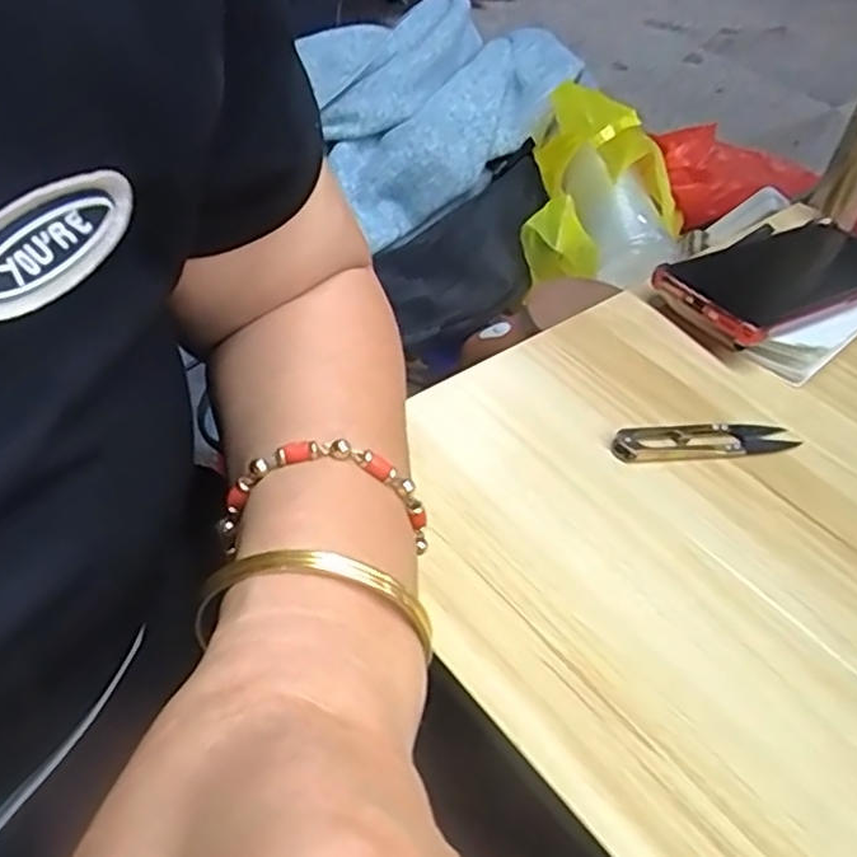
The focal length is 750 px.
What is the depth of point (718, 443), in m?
0.391
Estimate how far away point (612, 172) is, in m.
0.560
